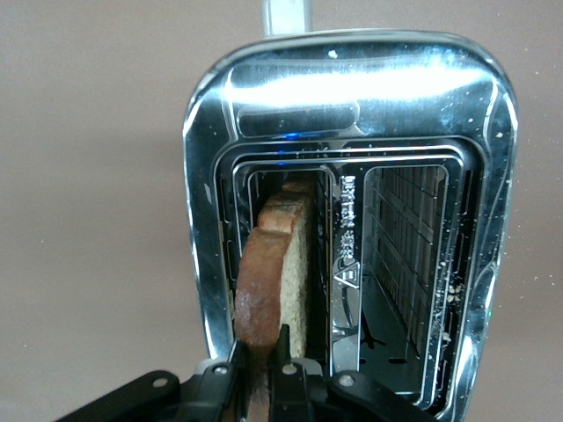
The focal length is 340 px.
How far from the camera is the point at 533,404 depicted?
0.424 meters

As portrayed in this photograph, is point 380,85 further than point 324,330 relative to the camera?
No

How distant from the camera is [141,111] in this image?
1.029 ft

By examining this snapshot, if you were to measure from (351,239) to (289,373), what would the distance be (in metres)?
0.068

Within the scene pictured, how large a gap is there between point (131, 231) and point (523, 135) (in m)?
0.397

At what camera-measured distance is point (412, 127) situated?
140 millimetres

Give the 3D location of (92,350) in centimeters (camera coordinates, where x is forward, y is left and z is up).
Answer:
(40.4, 22.9, -16.2)

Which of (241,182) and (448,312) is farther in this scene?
(448,312)

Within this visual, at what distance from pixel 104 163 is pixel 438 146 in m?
0.305

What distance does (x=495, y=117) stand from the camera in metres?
0.140

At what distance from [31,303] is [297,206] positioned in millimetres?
384

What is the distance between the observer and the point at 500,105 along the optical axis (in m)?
0.139

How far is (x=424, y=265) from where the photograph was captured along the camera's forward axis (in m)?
0.175

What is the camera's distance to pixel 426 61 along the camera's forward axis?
0.133 m

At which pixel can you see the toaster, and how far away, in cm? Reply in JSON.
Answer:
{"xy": [352, 98], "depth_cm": 13.6}

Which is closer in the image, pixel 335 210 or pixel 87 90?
pixel 335 210

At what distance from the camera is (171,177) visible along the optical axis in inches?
13.13

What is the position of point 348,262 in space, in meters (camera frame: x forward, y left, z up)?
(0.164, -0.031, -0.023)
